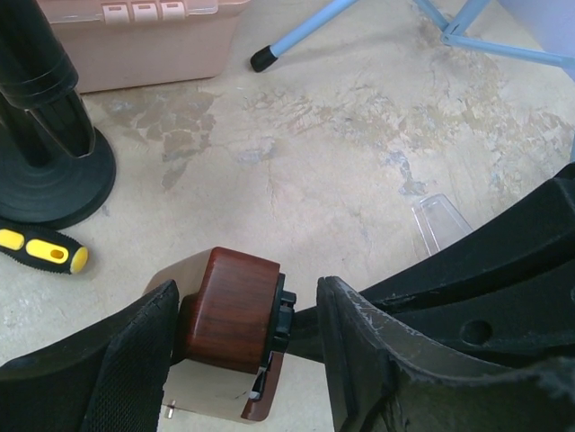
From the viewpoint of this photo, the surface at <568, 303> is 108 mm away.
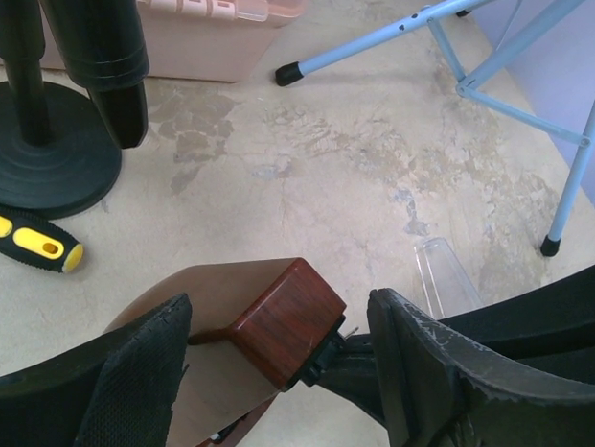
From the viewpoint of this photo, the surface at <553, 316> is 140 mm away.
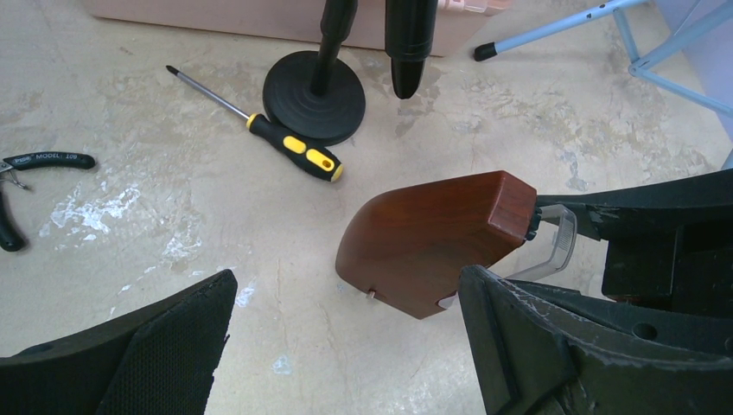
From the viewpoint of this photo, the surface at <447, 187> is 229 mm away.
